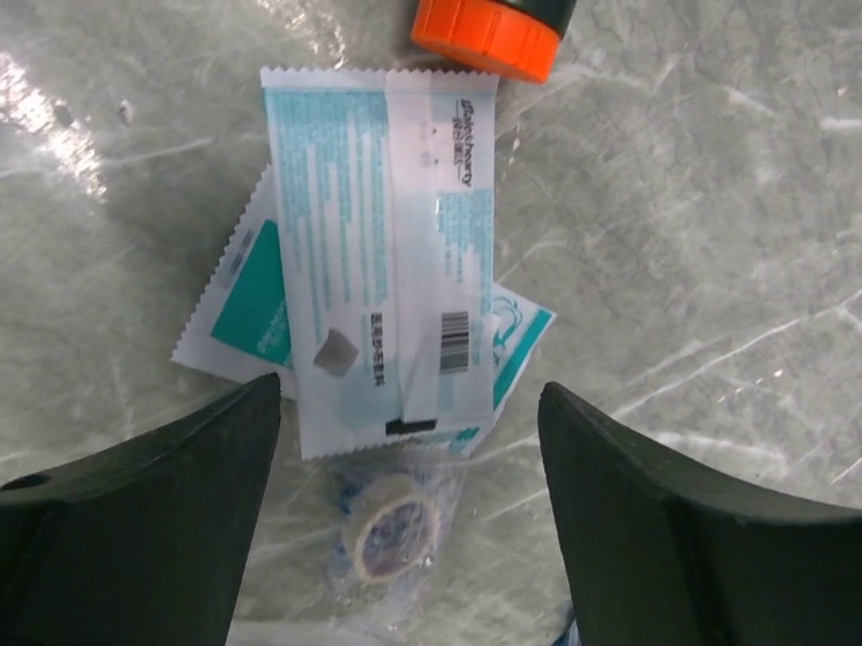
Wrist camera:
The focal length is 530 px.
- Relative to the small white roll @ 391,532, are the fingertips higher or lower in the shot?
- Higher.
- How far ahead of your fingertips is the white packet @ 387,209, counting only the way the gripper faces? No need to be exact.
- 0.03 meters.
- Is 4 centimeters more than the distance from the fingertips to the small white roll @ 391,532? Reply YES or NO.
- NO.
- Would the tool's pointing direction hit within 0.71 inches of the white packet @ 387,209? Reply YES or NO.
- NO.
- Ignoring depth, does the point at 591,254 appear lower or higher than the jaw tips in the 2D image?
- Higher.
